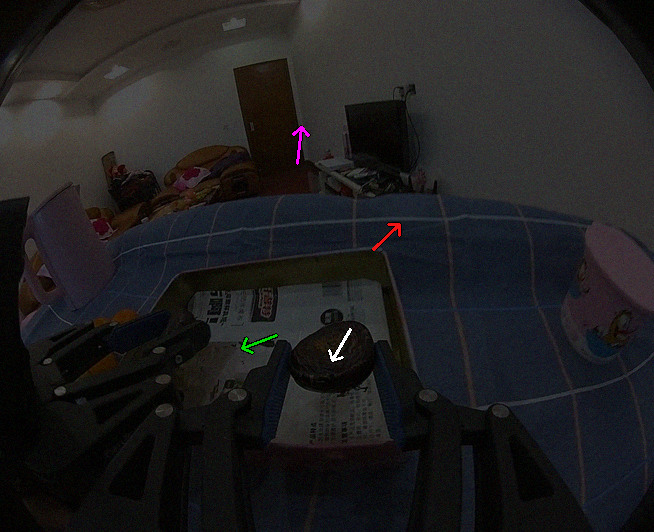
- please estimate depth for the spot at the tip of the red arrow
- 22.8 cm
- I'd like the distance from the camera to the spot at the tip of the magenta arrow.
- 374.4 cm
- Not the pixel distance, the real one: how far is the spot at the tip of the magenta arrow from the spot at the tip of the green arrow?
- 448.7 cm
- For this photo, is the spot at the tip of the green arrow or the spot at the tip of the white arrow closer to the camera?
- the spot at the tip of the white arrow
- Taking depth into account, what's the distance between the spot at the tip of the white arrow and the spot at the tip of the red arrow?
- 16.6 cm
